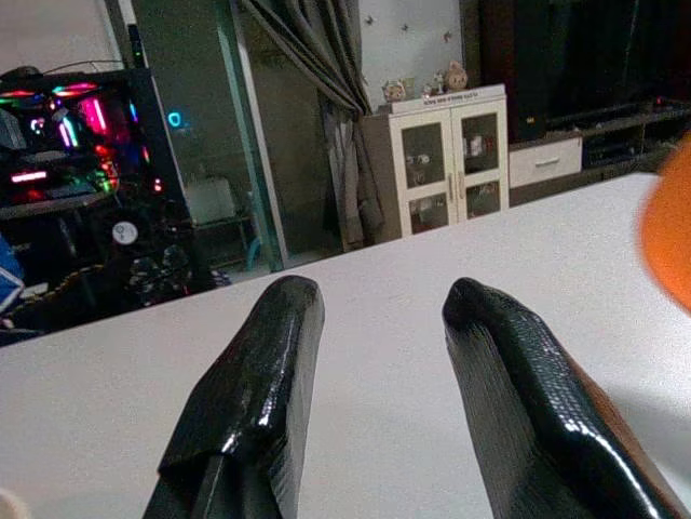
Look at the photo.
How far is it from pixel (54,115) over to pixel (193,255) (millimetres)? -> 530
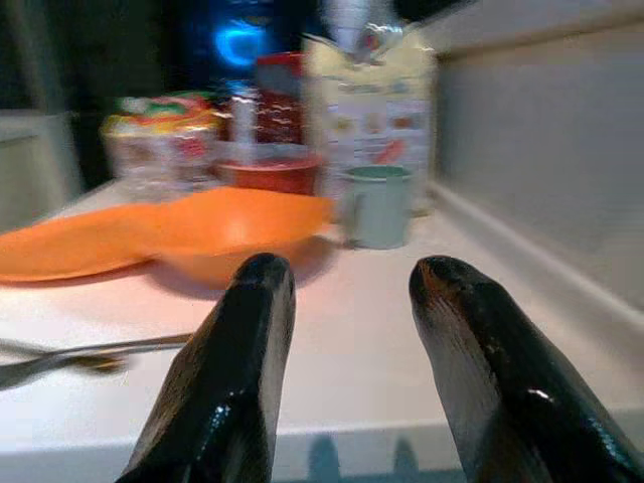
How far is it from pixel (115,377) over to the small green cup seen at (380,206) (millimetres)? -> 290
